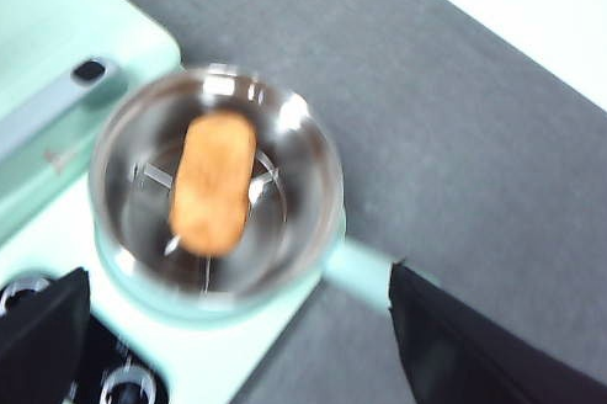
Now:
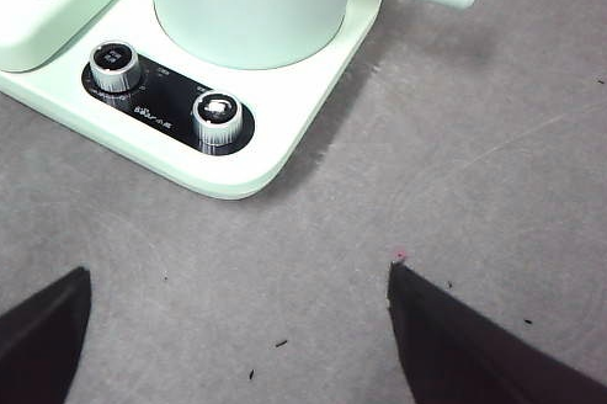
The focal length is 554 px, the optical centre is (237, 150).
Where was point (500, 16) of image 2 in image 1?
[464, 249]
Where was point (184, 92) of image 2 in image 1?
[100, 349]
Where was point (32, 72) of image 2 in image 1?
out of view
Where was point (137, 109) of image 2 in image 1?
hidden
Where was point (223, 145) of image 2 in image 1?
out of view
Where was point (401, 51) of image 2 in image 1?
hidden
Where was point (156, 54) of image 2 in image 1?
hidden
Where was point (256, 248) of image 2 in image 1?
out of view
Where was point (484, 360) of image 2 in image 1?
on the gripper
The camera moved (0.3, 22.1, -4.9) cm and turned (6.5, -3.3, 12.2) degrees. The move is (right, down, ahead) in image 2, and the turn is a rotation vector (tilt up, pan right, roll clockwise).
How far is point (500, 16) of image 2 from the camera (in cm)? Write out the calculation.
In image 1: (464, 249)
Lens distortion: small
With the camera's turn undone = (464, 249) rotated by (-6.5, 3.3, -12.2) degrees = (531, 262)
Shift in y = 262 − 16 = 246 px
Pixels from centre = 262 − 150 = 112 px
Depth = (focal length × move down − pixels from centre × move ahead) ÷ shift = (554 × 22.1 − 112 × (-4.9)) ÷ 246 = (12243.4 − (-548.8)) ÷ 246 = 12792.2 ÷ 246 = 52.0 cm
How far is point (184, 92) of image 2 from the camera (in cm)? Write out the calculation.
In image 1: (100, 349)
Lens distortion: small
With the camera's turn undone = (100, 349) rotated by (-6.5, 3.3, -12.2) degrees = (181, 443)
Shift in y = 443 − 92 = 351 px
Pixels from centre = 443 − 150 = 293 px
Depth = (focal length × move down − pixels from centre × move ahead) ÷ shift = (554 × 22.1 − 293 × (-4.9)) ÷ 351 = (12243.4 − (-1435.7)) ÷ 351 = 13679.1 ÷ 351 = 39.0 cm
